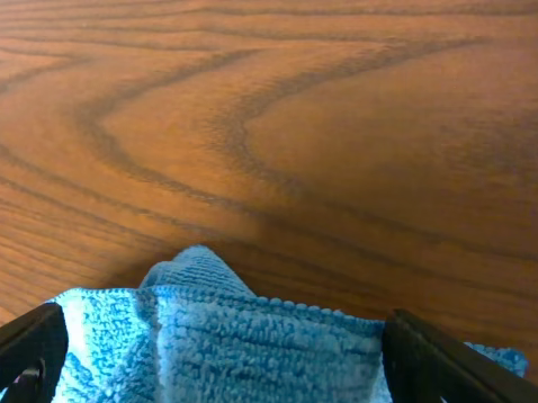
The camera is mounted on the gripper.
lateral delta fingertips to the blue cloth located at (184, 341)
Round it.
0.01 meters left
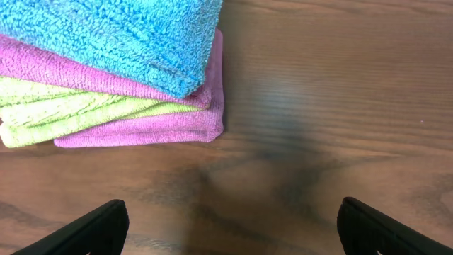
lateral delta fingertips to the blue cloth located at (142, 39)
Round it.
0.04 meters left
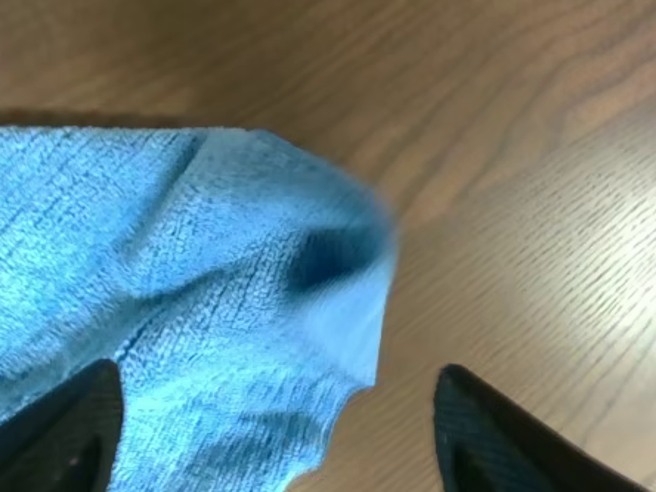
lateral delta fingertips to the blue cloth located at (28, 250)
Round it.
0.10 meters left
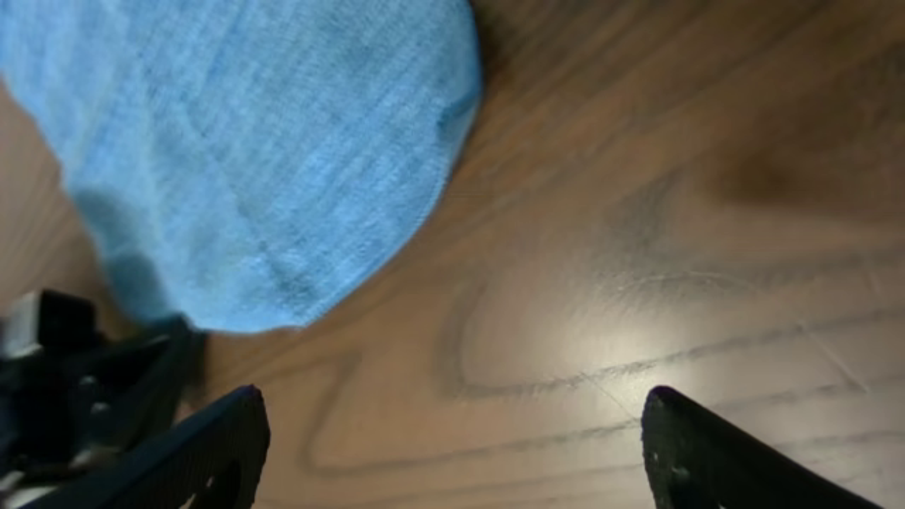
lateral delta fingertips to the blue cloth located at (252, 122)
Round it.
0.09 meters left
